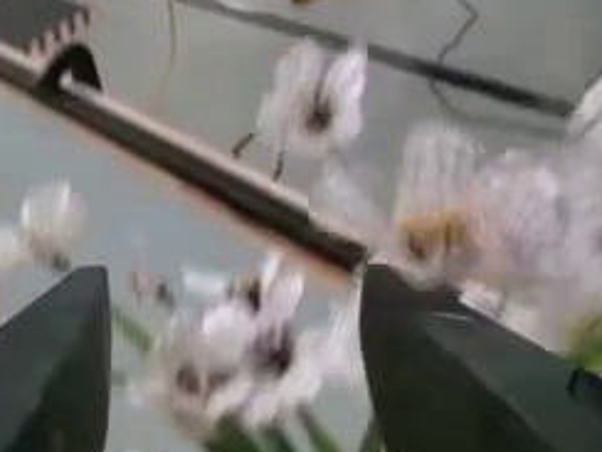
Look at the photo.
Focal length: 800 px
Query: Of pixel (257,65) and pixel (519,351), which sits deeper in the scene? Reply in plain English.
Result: Pixel (257,65) is the more distant one.
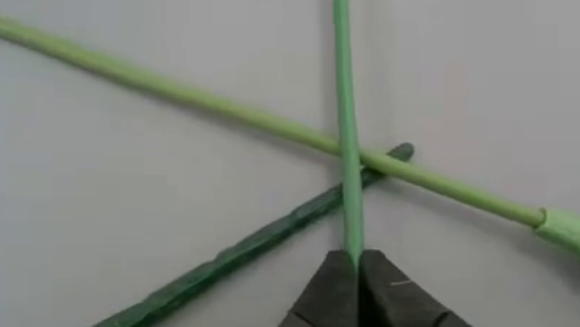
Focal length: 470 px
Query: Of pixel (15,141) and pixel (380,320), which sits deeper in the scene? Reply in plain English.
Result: Pixel (15,141) is the more distant one.
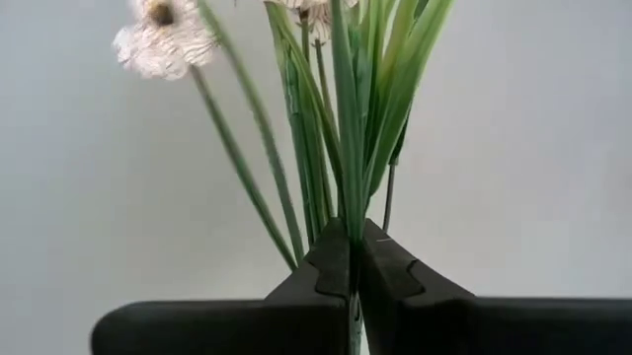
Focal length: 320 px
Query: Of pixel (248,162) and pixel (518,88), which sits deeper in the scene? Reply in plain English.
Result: Pixel (518,88) is the more distant one.
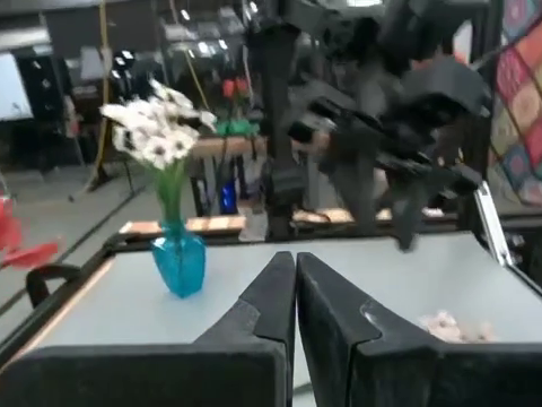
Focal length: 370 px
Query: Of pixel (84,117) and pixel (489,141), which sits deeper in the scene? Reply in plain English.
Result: Pixel (84,117) is the more distant one.
